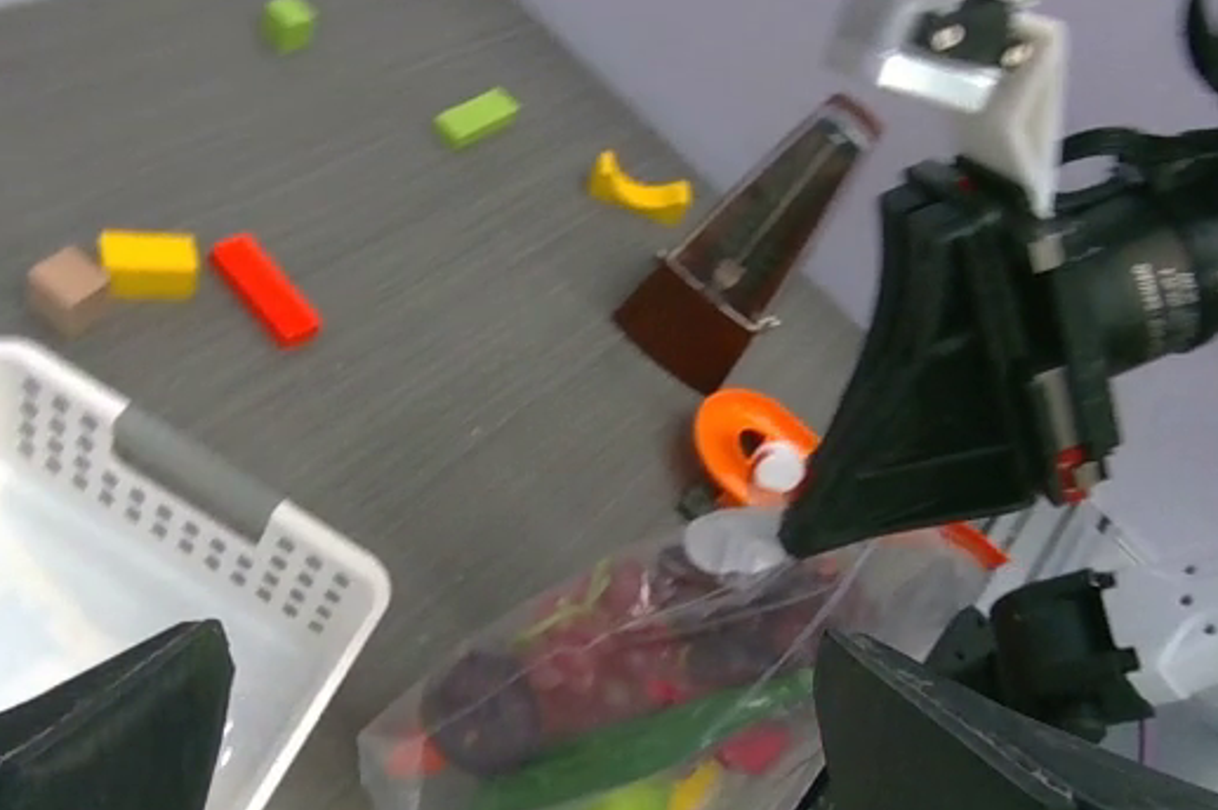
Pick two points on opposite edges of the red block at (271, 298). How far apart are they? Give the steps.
Physical span ≈ 8.0 cm
Endpoints: (223, 241), (307, 340)
Apparent span = √((307 − 223)² + (340 − 241)²) = 130 px
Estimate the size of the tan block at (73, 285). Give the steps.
Physical span ≈ 4.0 cm
Endpoints: (42, 317), (96, 264)
Apparent span = √((96 − 42)² + (317 − 264)²) = 76 px
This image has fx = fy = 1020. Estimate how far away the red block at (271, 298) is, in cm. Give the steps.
Depth = focal length × physical span / apparent span = 1020 × 8.0 / 130 = 62.8 cm
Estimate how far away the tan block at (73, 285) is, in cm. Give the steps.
Depth = focal length × physical span / apparent span = 1020 × 4.0 / 76 = 53.7 cm
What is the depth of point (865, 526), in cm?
34.6
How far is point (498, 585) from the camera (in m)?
0.58
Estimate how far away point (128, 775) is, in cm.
11.1
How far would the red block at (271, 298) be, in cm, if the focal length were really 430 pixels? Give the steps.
Depth = focal length × physical span / apparent span = 430 × 8.0 / 130 = 26.5 cm
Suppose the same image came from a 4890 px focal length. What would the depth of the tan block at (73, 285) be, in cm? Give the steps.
Depth = focal length × physical span / apparent span = 4890 × 4.0 / 76 = 257.4 cm
